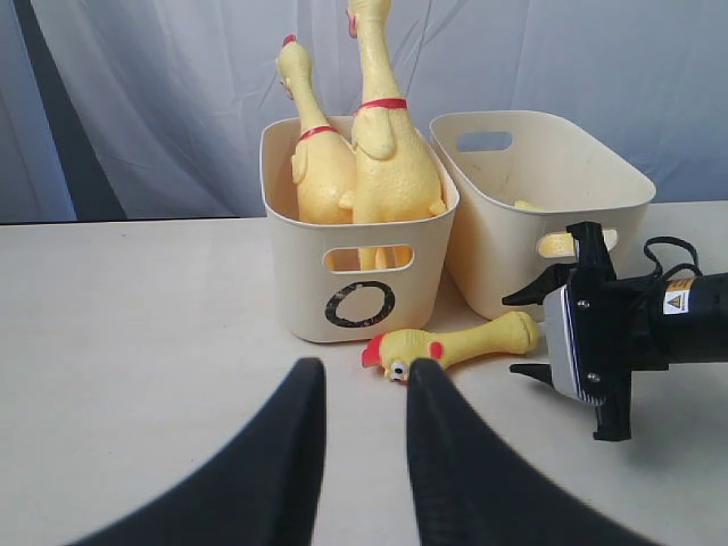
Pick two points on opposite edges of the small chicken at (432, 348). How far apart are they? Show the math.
Actual size ≈ 16.7 cm
Endpoints: (363, 365), (535, 324)
Size in pixels = √((535 - 363)² + (365 - 324)²) = 177 px
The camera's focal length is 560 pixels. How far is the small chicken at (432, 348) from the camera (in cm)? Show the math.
Depth = focal length · actual size / size in pixels = 560 · 16.7 / 177 = 52.8 cm
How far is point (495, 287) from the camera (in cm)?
55.5
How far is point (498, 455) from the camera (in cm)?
8.0
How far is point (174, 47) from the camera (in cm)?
78.3
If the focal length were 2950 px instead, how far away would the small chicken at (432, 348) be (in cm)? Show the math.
Depth = focal length · actual size / size in pixels = 2950 · 16.7 / 177 = 278.3 cm
